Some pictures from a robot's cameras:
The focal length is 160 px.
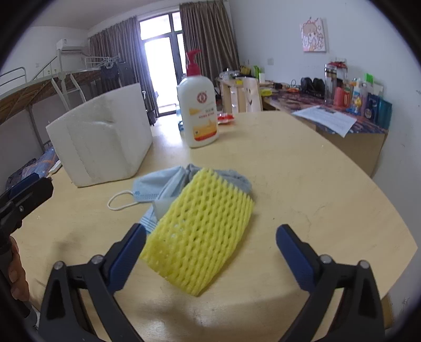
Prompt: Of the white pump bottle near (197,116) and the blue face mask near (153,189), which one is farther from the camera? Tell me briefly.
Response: The white pump bottle sits farther back.

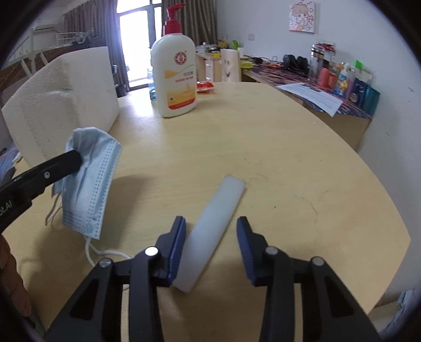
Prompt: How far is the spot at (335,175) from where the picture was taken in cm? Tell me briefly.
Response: 16.9cm.

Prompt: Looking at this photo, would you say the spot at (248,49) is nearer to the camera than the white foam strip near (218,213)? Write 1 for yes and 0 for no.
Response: 0

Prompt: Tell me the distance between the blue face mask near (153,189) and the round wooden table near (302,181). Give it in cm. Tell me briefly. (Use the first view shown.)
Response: The distance is about 22.1cm.

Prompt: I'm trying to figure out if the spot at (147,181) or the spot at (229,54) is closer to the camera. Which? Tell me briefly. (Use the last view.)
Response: Looks like the spot at (147,181).

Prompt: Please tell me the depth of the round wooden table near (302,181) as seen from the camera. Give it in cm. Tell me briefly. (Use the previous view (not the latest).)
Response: Somewhere near 21.6cm.

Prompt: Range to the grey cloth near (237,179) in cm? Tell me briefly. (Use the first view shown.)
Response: It's roughly 20.0cm from the lens.

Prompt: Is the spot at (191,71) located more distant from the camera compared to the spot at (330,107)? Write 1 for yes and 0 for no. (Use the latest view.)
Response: 0

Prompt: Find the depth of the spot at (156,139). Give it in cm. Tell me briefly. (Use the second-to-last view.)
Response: The spot at (156,139) sits about 41.2cm away.

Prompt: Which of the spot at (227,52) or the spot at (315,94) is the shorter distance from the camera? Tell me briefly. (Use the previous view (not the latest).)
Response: I'd say the spot at (315,94).

